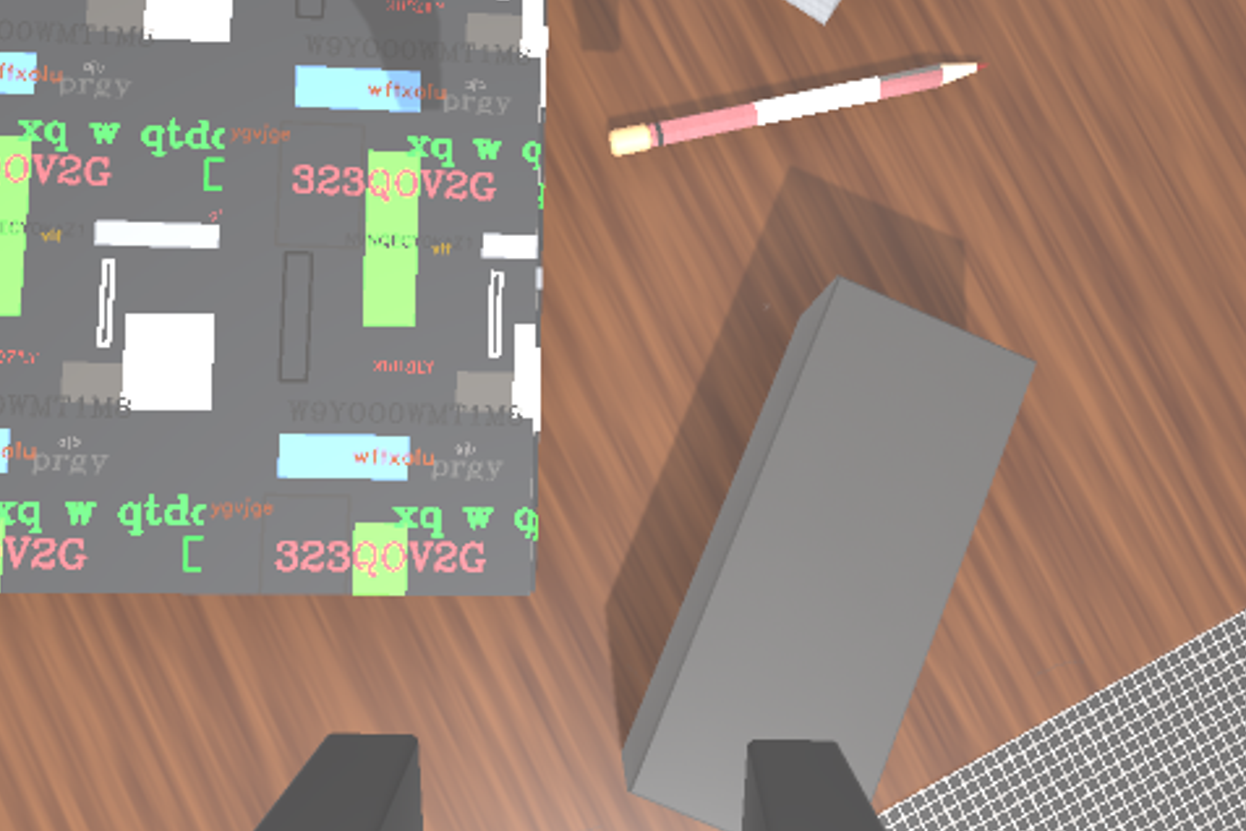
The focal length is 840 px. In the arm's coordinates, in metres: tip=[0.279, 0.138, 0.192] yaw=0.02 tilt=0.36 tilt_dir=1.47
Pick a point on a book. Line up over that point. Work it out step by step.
Book: at (259, 286)
Where the gripper would land: (586, 646)
Offset right in the picture ≈ -0.087 m
Offset up in the picture ≈ 0.095 m
Picture right, in the arm's axes = (cos(yaw), sin(yaw)) = (cos(0.02), sin(0.02)) = (1.000, 0.020)
Picture up, in the arm's axes = (-sin(yaw), cos(yaw)) = (-0.020, 1.000)
Move = offset right * picture right + offset up * picture up = -0.087 * (1.000, 0.020) + 0.095 * (-0.020, 1.000) = (-0.089, 0.093) m
Target = tip + move = (0.279, 0.138) + (-0.089, 0.093) = (0.190, 0.231) m
Distance to move = sqrt((-0.089)^2 + 0.093^2) = 0.129 m
Lined up already (within 0.02 m)? 0.129 >= 0.02, so no
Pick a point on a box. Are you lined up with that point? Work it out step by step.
Box: at (829, 552)
Where the gripper would land: (586, 646)
Offset right in the picture ≈ 0.060 m
Offset up in the picture ≈ 0.028 m
Picture right, in the arm's axes = (cos(yaw), sin(yaw)) = (cos(0.02), sin(0.02)) = (1.000, 0.020)
Picture up, in the arm's axes = (-sin(yaw), cos(yaw)) = (-0.020, 1.000)
Move = offset right * picture right + offset up * picture up = 0.060 * (1.000, 0.020) + 0.028 * (-0.020, 1.000) = (0.059, 0.029) m
Target = tip + move = (0.279, 0.138) + (0.059, 0.029) = (0.338, 0.167) m
Distance to move = sqrt(0.059^2 + 0.029^2) = 0.066 m
Lined up (within 0.02 m)? 0.066 >= 0.02, so no
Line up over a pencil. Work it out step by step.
Pencil: at (784, 108)
Where the gripper would land: (586, 646)
Offset right in the picture ≈ 0.056 m
Offset up in the picture ≈ 0.161 m
Picture right, in the arm's axes = (cos(yaw), sin(yaw)) = (cos(0.02), sin(0.02)) = (1.000, 0.020)
Picture up, in the arm's axes = (-sin(yaw), cos(yaw)) = (-0.020, 1.000)
Move = offset right * picture right + offset up * picture up = 0.056 * (1.000, 0.020) + 0.161 * (-0.020, 1.000) = (0.053, 0.162) m
Target = tip + move = (0.279, 0.138) + (0.053, 0.162) = (0.332, 0.300) m
Distance to move = sqrt(0.053^2 + 0.162^2) = 0.170 m
Lined up already (within 0.02 m)? 0.170 >= 0.02, so no
